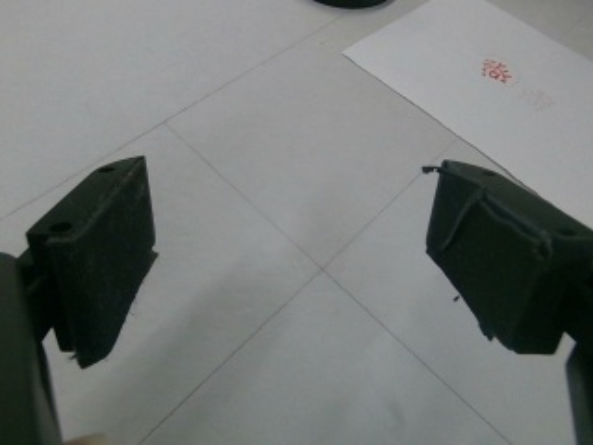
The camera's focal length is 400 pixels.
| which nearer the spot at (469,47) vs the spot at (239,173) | the spot at (239,173) |
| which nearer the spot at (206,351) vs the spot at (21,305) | the spot at (21,305) |
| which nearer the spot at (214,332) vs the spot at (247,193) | the spot at (214,332) |
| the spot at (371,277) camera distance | 0.146 m |
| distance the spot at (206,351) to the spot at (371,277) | 0.062 m |
